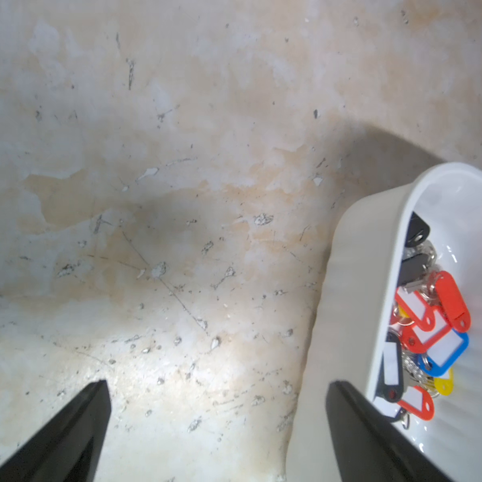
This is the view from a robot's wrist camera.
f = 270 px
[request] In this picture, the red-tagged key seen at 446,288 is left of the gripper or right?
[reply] Right, as far as I can tell.
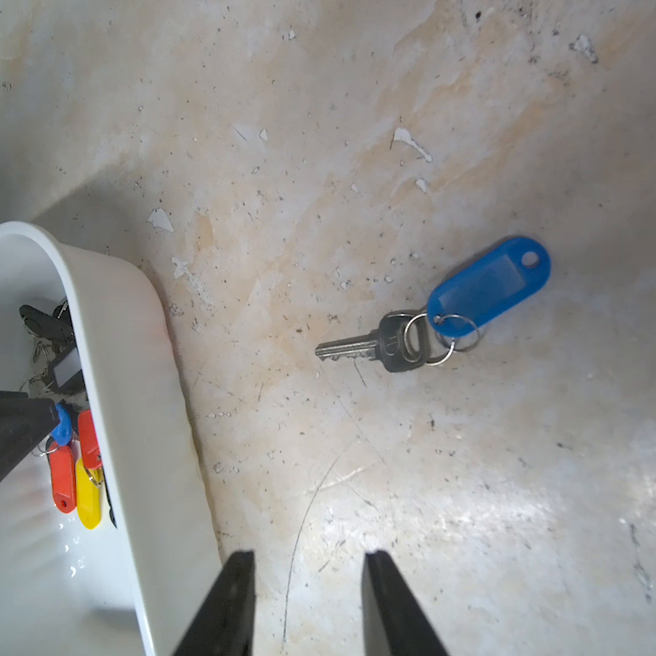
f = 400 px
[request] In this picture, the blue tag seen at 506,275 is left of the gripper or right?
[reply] Right, as far as I can tell.
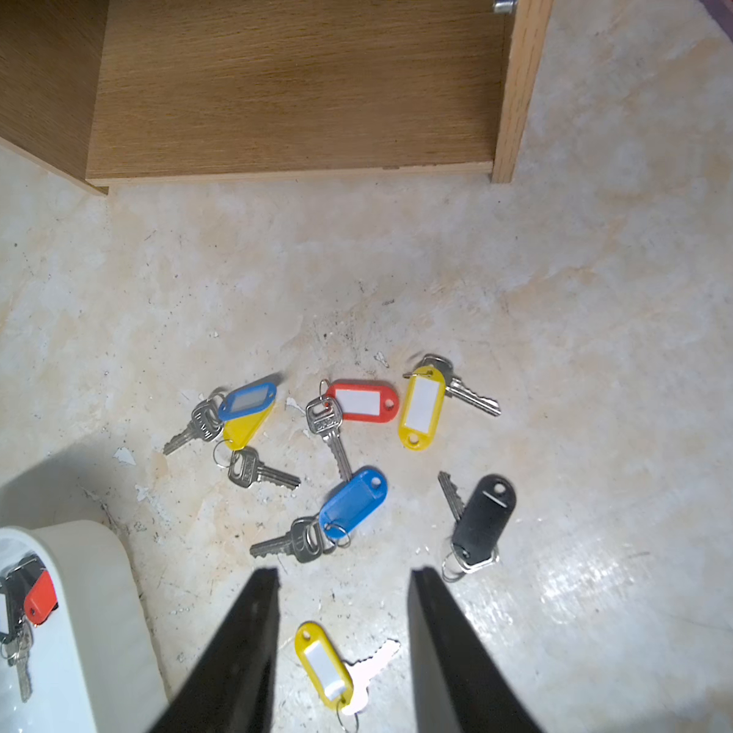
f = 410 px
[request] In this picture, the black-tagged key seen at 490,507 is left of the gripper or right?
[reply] Right, as far as I can tell.
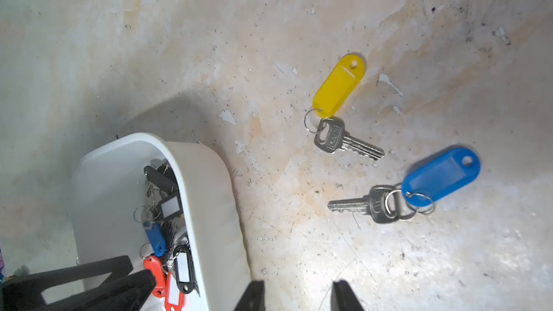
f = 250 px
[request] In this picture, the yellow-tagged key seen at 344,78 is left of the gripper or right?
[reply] Right, as far as I can tell.
